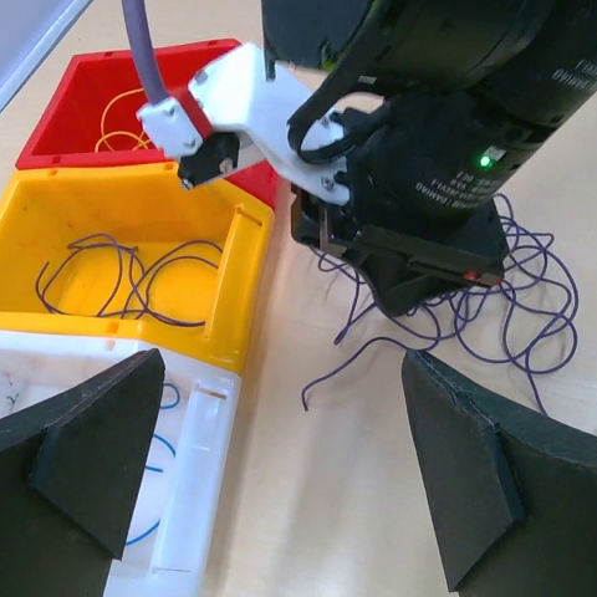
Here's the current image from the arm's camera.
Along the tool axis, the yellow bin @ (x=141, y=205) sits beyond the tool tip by 18.4 cm.
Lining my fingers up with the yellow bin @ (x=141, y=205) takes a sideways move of 10.4 cm left.
